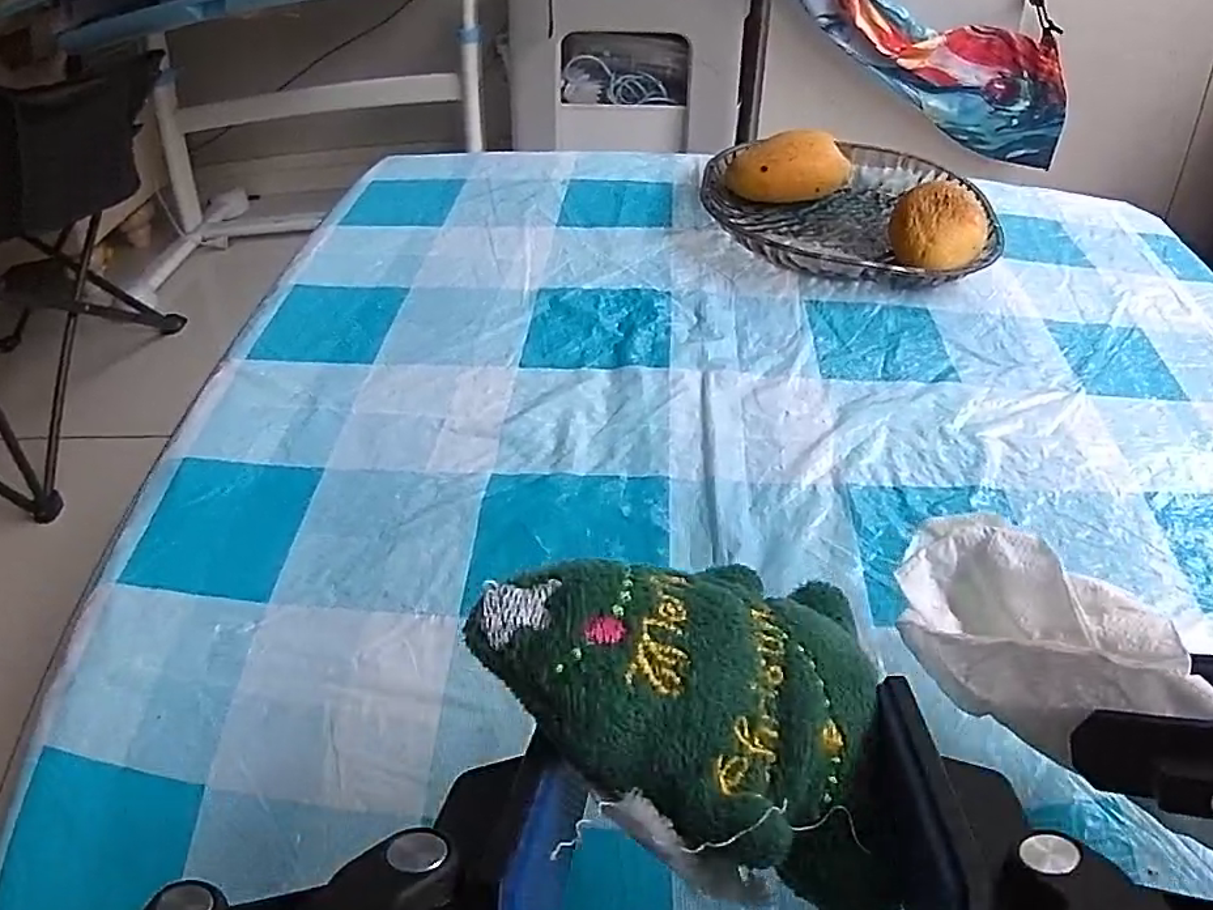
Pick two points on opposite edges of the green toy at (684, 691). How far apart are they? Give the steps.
Physical size ~ 3.9 cm
Edges: (679, 868), (688, 574)
Size in pixels = sqrt((688 - 679)**2 + (868 - 574)**2) = 294 px
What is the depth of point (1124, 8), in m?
1.015
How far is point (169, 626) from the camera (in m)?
0.180
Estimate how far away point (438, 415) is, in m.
0.256
